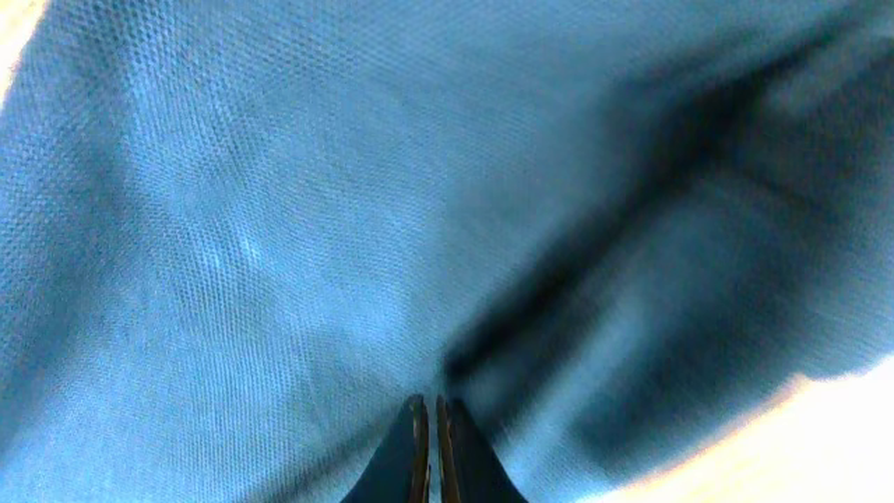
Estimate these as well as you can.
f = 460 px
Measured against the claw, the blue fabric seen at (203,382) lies left.
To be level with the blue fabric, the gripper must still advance 2.1 cm.
